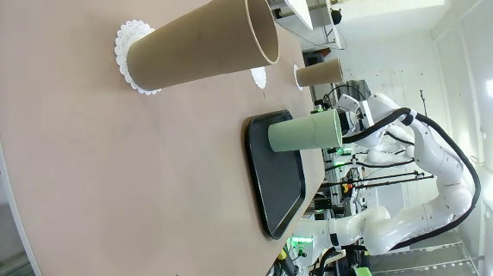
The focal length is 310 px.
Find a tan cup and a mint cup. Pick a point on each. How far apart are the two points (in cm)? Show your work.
Tan cup: pixel (228, 36), depth ≈ 26.4 cm
Mint cup: pixel (316, 131), depth ≈ 65.6 cm
Gap across the image ≈ 13.7 cm
Depth gap = 65.6 − 26.4 = 39.2 cm
Straight-line distance = √(gap across the image² + depth gap²) = √(13.7² + 39.2²) = 41.5 cm
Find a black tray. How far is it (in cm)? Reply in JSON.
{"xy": [277, 174], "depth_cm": 72.9}
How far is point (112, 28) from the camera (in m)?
0.293
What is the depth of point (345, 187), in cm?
280.9
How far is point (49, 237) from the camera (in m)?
0.206
